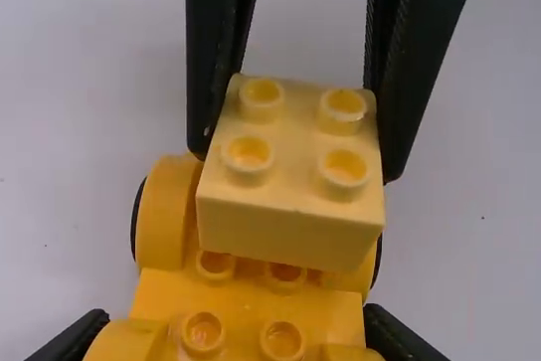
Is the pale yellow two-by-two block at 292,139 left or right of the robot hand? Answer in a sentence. To line up with the pale yellow two-by-two block at 292,139, the gripper must shift right.
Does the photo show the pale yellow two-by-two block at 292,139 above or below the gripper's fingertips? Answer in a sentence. The pale yellow two-by-two block at 292,139 appears above the gripper's fingertips in the photo.
